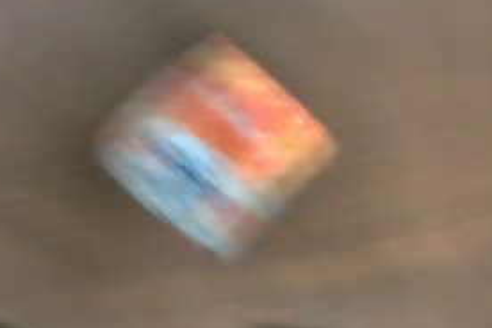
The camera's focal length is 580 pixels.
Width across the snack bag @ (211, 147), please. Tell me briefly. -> Looks like 0.08 m.
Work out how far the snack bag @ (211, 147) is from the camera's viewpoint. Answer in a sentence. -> It's 0.21 m away.
